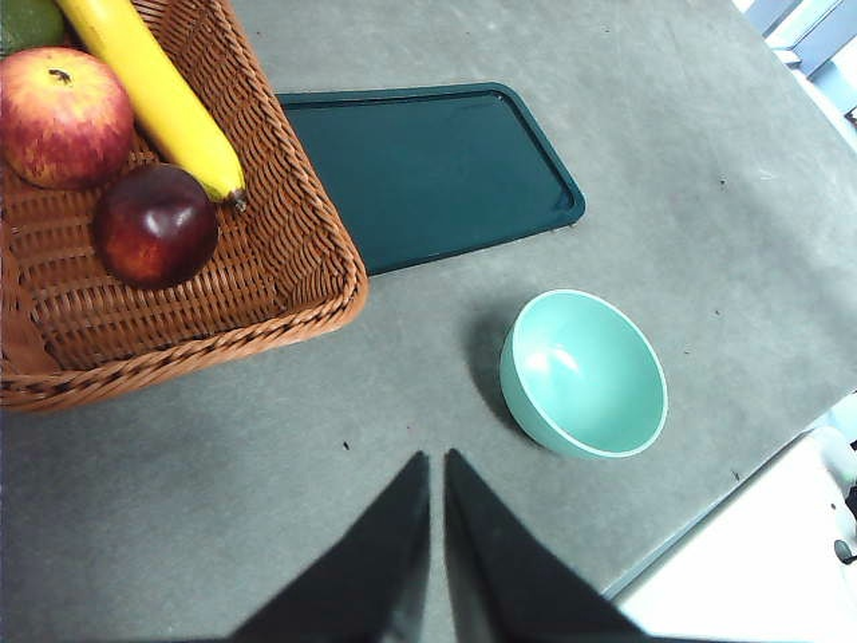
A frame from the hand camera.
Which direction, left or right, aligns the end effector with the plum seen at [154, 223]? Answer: left
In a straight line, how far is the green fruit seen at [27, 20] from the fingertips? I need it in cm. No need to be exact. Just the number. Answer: 37
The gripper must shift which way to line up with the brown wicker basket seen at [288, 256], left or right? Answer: left
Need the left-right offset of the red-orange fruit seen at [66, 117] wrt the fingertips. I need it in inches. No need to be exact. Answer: 8 to the left
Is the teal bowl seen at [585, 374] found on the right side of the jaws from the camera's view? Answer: yes
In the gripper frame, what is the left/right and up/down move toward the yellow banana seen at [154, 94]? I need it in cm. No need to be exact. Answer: 17 to the left / 7 up
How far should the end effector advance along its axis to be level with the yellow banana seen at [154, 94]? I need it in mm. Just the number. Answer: 284
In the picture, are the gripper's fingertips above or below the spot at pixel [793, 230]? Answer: below
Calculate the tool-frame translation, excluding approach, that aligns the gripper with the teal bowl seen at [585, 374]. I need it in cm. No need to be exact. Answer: 11 to the right / 13 down
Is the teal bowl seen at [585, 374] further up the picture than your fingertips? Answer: yes
